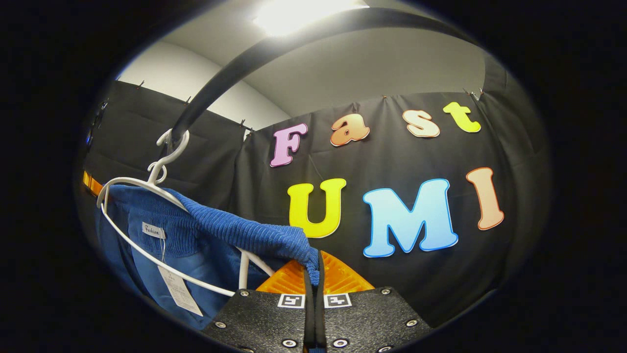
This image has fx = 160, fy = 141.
Give me the range from the camera to the surface at (198,160).
A: 93.8 cm
B: 53.5 cm
-> A: 93.8 cm
Give me the range from the camera to the surface at (424,153).
A: 5.9 cm
B: 25.5 cm
C: 53.2 cm
D: 12.2 cm
-> C: 53.2 cm
Give me the range from the camera to the surface at (274,72).
A: 166.5 cm
B: 44.2 cm
C: 85.7 cm
-> A: 166.5 cm
Give me the range from the camera to the surface at (358,64).
A: 152.2 cm
B: 219.2 cm
C: 105.7 cm
-> A: 152.2 cm
Give me the range from the camera to the surface at (328,81).
A: 281.8 cm
B: 189.5 cm
C: 127.4 cm
-> B: 189.5 cm
Give me the range from the camera to the surface at (394,256).
A: 8.2 cm
B: 14.3 cm
C: 25.0 cm
D: 43.7 cm
-> D: 43.7 cm
What depth would a depth sensor at the camera report for the surface at (398,124)?
A: 65.2 cm
B: 44.9 cm
-> A: 65.2 cm
Please give distance of the surface at (394,256) from the surface at (398,124).
A: 23.8 cm
B: 111.6 cm
C: 39.8 cm
D: 66.7 cm
-> D: 66.7 cm
